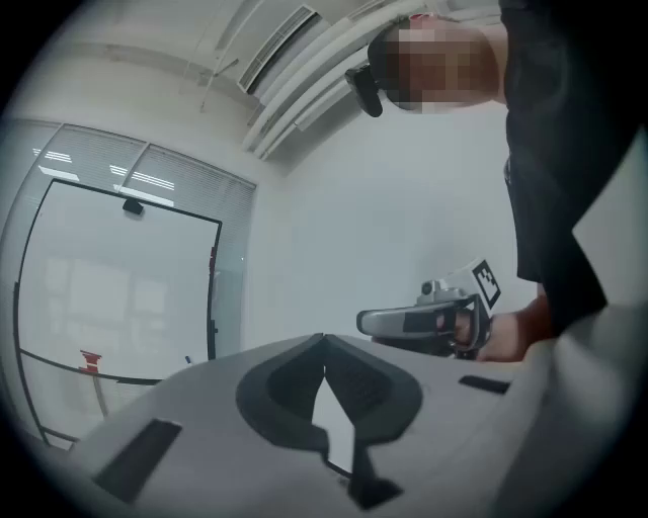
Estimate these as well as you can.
From the viewpoint of this photo, the surface at (x=238, y=269) is 46 inches away.
From the viewpoint of this photo, the surface at (x=327, y=202) is 43 inches away.
The vector from the surface at (x=238, y=269) to the surface at (x=405, y=274) has a length of 47 inches.
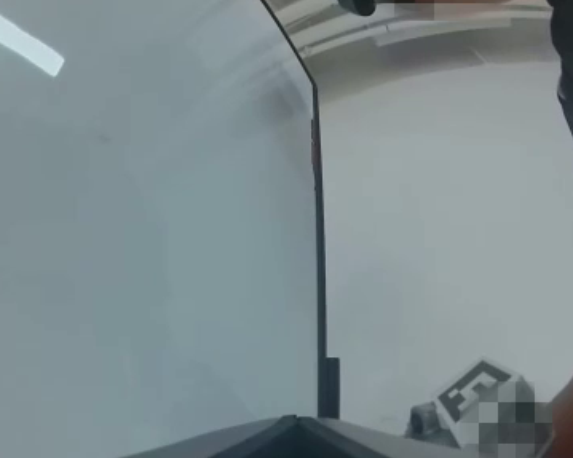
From the viewpoint of this photo, the surface at (x=203, y=273) is 6 inches away.
From the viewpoint of this photo, the surface at (x=396, y=372) is 25 inches away.
The vector from the surface at (x=109, y=316) to the surface at (x=203, y=273) has a length of 3 inches.
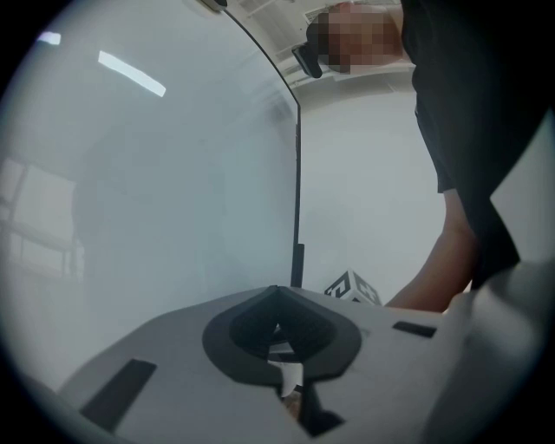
From the viewpoint of this photo, the surface at (x=351, y=191) is 32 inches away.
From the viewpoint of this photo, the surface at (x=265, y=301) is 3 inches away.
The vector from the surface at (x=301, y=253) to the surface at (x=209, y=289) has a length of 9 inches.
